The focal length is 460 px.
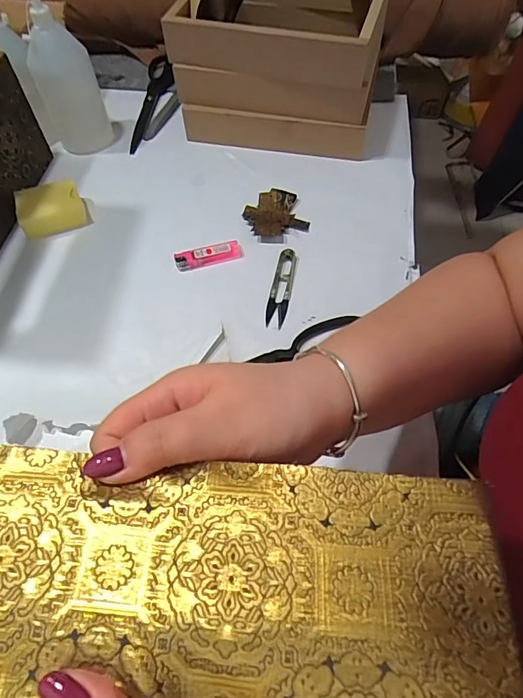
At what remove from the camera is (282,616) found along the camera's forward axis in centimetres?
17.8

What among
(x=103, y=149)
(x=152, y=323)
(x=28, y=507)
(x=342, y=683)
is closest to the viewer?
(x=342, y=683)

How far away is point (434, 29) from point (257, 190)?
390 millimetres

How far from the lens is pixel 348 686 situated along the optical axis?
0.17 meters

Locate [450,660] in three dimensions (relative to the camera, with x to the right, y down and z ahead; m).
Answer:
(0.067, 0.110, 0.171)

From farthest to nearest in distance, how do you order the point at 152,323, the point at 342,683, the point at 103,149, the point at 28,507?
the point at 103,149
the point at 152,323
the point at 28,507
the point at 342,683

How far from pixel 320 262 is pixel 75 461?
383 mm

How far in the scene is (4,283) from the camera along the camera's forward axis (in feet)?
1.66

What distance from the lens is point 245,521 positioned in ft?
0.65

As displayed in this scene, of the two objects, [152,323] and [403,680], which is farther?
[152,323]

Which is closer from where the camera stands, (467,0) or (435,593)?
(435,593)

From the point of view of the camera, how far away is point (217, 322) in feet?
1.58

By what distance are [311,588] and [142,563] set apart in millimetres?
68

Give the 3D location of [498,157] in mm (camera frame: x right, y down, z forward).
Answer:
(767, -621, 1471)

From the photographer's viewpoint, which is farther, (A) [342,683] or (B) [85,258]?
(B) [85,258]

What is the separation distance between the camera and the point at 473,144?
152.7 centimetres

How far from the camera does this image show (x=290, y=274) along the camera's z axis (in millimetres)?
511

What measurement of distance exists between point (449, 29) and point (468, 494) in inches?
29.22

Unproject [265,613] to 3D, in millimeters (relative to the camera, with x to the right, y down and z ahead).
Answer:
(1, 99, 179)

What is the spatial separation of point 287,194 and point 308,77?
0.435 ft

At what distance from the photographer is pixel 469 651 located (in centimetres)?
17.3

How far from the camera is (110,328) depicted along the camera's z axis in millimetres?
482

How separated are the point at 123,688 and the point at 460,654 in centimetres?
12.1
